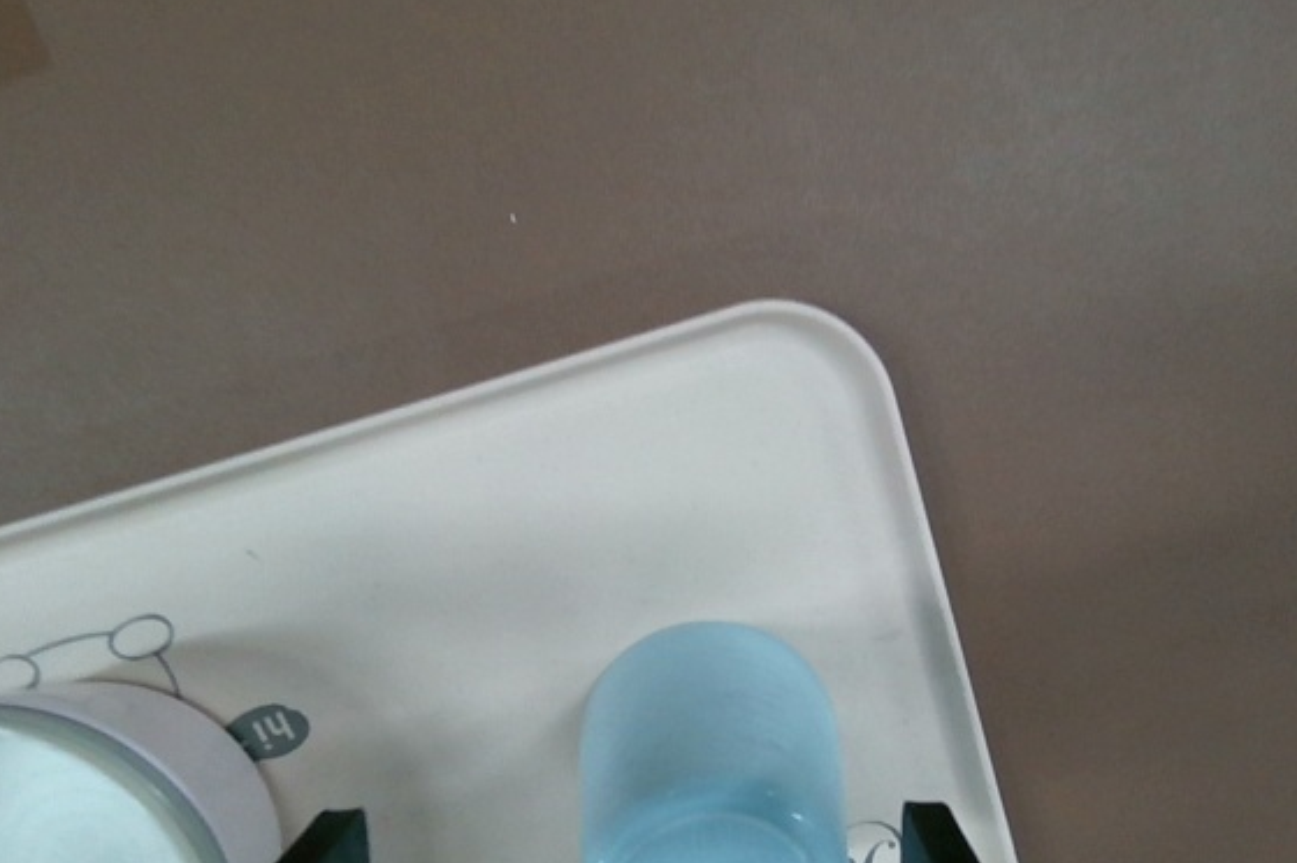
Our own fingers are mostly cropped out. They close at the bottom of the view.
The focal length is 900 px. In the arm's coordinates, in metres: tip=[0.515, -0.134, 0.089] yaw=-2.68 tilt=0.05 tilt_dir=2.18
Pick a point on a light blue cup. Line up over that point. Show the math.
Light blue cup: at (713, 850)
Going straight down, the gripper lands at: (641, 804)
Gap right in the picture ≈ 0.013 m
Gap up in the picture ≈ -0.007 m
Picture right, in the arm's axes = (cos(yaw), sin(yaw)) = (cos(-2.68), sin(-2.68)) = (-0.895, -0.445)
Picture up, in the arm's axes = (-sin(yaw), cos(yaw)) = (0.445, -0.895)
Move = gap right × picture right + gap up × picture up = 0.013 × (-0.895, -0.445) + (-0.007) × (0.445, -0.895) = (-0.015, 0.000) m
Target = tip + move = (0.515, -0.134) + (-0.015, 0.000) = (0.500, -0.134) m
Length of the move = √((-0.015)² + 0.000²) = 0.015 m
Already lined up (within 0.02 m)? 0.015 < 0.02, so yes
